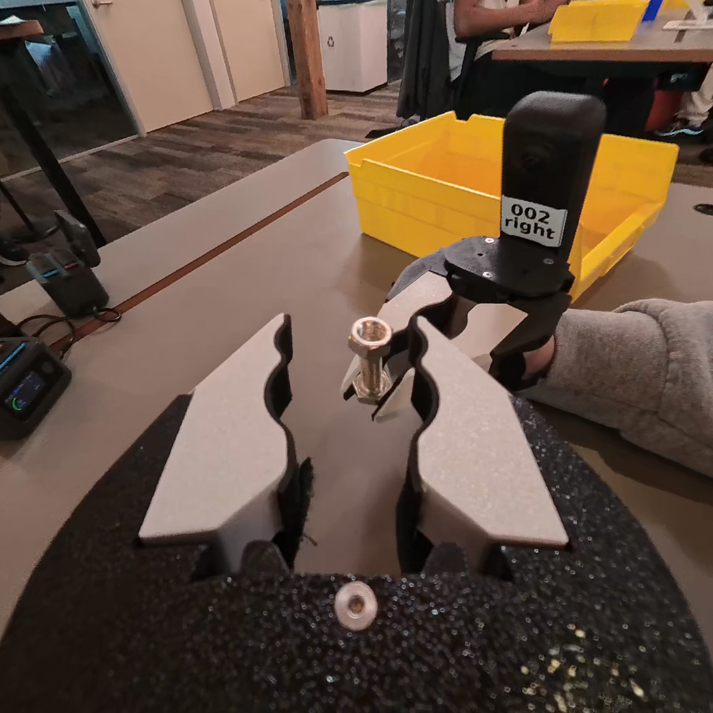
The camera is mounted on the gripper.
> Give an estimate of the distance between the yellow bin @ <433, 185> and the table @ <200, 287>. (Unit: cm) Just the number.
28.8
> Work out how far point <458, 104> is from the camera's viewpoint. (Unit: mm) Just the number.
1874
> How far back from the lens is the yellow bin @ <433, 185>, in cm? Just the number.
35.7
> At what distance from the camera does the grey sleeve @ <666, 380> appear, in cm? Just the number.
23.2
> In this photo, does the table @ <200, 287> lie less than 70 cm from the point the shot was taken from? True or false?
true
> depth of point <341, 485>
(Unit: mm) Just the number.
253
